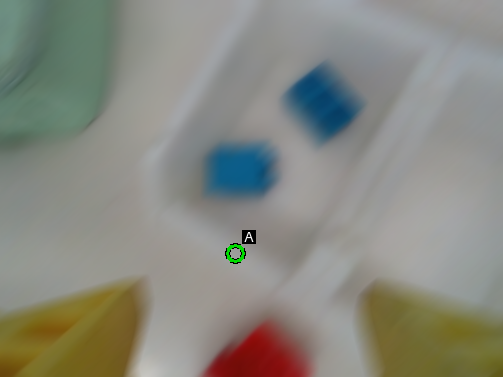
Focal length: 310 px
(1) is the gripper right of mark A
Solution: Yes
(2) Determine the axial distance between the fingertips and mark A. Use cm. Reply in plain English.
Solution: 9.0 cm ahead.
